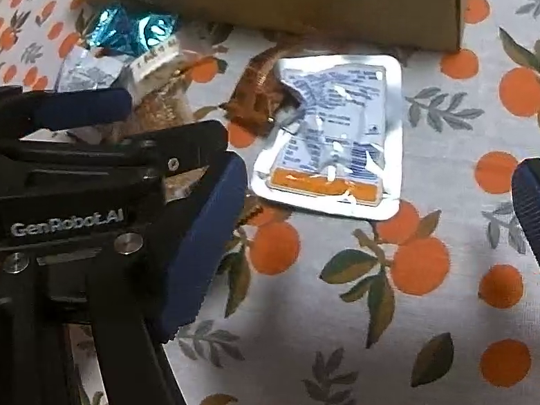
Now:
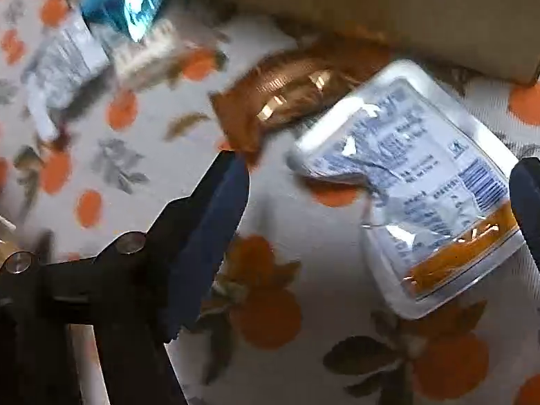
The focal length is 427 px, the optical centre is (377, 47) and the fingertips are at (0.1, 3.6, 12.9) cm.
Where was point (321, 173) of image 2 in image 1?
[304, 134]
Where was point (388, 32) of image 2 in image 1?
[343, 28]
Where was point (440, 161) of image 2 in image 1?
[391, 110]
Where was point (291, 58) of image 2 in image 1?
[274, 56]
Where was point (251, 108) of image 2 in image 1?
[255, 96]
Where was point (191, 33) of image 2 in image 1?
[195, 47]
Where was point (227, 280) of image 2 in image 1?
[240, 225]
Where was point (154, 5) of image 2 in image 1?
[162, 31]
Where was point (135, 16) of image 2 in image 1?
[149, 40]
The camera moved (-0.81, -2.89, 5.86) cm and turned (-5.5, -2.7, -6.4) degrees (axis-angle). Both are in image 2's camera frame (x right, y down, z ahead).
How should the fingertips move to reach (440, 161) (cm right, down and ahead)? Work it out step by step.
Match in image 1: (391, 110)
Lens distortion: small
Without the rotation = (391, 110) rotated by (5.5, 2.7, 6.4) degrees = (406, 71)
Disparity in y = 71 - 161 = -90 px
Pixels from centre = 71 - 47 = 24 px
Depth = (focal length · move down - pixels from centre · move ahead) / disparity = (427 · (-2.89) - 24 · 5.86) / (-90) = (-1234.03 - 140.64) / (-90) = -1374.67 / (-90) = 15.3 cm
Right of the camera ≈ 2.3 cm
Down from the camera ≈ 4.2 cm
Offset = (right, down, depth) - fingertips = (2.3, 4.2, 15.3) - (0.1, 3.6, 12.9) = (2.2, 0.6, 2.4) cm
If I closed now, would that point be between the fingertips? no
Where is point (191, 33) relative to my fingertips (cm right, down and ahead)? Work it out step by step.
Match in image 1: (195, 47)
Lens distortion: noticeable, but triangulation still works here
Without the rotation = (195, 47) rotated by (5.5, 2.7, 6.4) degrees = (221, -13)
Disparity in y = -13 - 33 = -46 px
Pixels from centre = -13 - 47 = -60 px
Depth = (focal length · move down - pixels from centre · move ahead) / disparity = (427 · (-2.89) - (-60) · 5.86) / (-46) = (-1234.03 - (-351.6)) / (-46) = -882.43 / (-46) = 19.2 cm
Right of the camera ≈ -9.0 cm
Down from the camera ≈ -0.7 cm
Offset = (right, down, depth) - fingertips = (-9.0, -0.7, 19.2) - (0.1, 3.6, 12.9) = (-9.1, -4.3, 6.3) cm
If I closed now, would that point be between the fingertips? no
